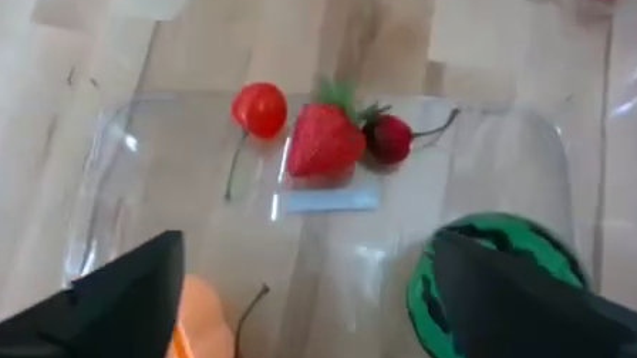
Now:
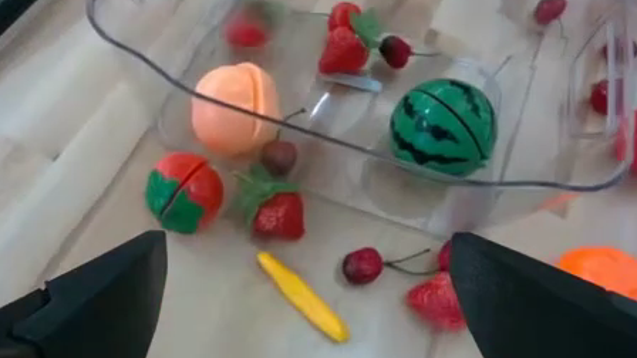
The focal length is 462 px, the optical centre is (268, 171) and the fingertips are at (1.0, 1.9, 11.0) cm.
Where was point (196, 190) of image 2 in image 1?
out of view
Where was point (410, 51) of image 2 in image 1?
[410, 134]
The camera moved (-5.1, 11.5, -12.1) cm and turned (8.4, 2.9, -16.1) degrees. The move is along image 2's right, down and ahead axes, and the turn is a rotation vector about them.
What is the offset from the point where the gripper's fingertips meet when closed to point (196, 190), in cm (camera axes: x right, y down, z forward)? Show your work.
Match in image 1: out of view, so can't triangulate
Depth by eye ≈ 25.2 cm
Right of the camera = (x - centre x) * depth / focal length = (196 - 268) * 25.2 / 462 = -3.9 cm
Down from the camera = (y - centre y) * depth / focal length = (190 - 171) * 25.2 / 462 = 1.0 cm
Offset = (right, down, depth) - fingertips = (-3.9, 1.0, 25.2) - (1.0, 1.9, 11.0) = (-4.9, -0.9, 14.2) cm
If I closed now, would that point be between the fingertips? no
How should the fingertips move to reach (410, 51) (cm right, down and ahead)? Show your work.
Match in image 1: (410, 134)
Lens distortion: small
Corrected for the turn = (410, 134) rotated by (-8.4, -2.9, 16.1) degrees = (381, 238)
Parallax in y = 238 - 51 = 187 px
Pixels from centre = 238 - 171 = 67 px
Depth = (focal length * move down - pixels from centre * move ahead) / parallax = (462 * 11.5 - 67 * (-12.1)) / 187 = (5313 - (-810.7)) / 187 = 6123.7 / 187 = 32.7 cm
Right of the camera = (x - centre x) * depth / focal length = (410 - 268) * 32.7 / 462 = 10.1 cm
Down from the camera = (y - centre y) * depth / focal length = (51 - 171) * 32.7 / 462 = -8.5 cm
Offset = (right, down, depth) - fingertips = (10.1, -8.5, 32.7) - (1.0, 1.9, 11.0) = (9.1, -10.4, 21.7) cm
If I closed now, would that point be between the fingertips? no
